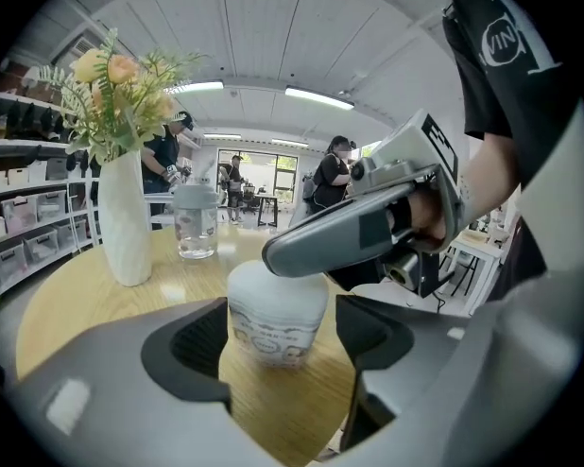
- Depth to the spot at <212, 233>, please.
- 28.1 centimetres
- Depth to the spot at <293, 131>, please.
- 382.5 centimetres
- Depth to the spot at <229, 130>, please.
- 368.9 centimetres
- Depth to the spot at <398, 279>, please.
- 11.0 centimetres
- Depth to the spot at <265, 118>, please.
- 325.4 centimetres
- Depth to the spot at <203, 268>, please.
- 23.2 centimetres
